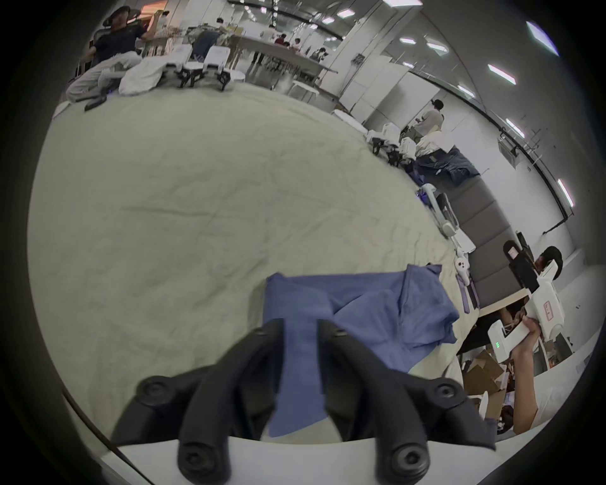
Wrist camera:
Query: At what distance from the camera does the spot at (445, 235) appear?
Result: It's roughly 27.0 inches from the lens.
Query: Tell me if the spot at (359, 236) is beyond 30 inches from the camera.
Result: no
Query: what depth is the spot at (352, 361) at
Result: The camera is 2.6 inches from the spot at (352, 361).
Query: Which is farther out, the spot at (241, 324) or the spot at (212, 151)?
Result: The spot at (212, 151).
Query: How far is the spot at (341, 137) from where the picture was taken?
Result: About 25.2 inches.
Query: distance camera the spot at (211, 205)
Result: Looks like 8.5 inches.
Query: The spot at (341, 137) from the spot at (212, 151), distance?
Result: Best guess: 22.0 inches.
